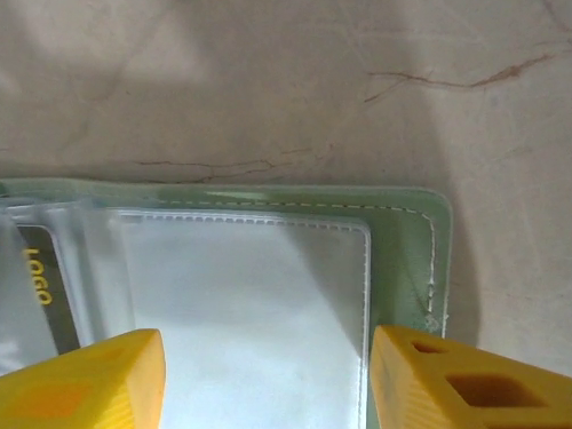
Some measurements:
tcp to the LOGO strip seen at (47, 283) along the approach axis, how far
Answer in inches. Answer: Approximately 0.8 inches.
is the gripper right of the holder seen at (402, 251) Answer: No.
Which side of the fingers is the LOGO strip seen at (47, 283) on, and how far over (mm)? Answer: 54 millimeters to the left or so.
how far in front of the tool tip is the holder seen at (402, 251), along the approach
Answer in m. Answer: The holder seen at (402, 251) is 0.009 meters ahead.
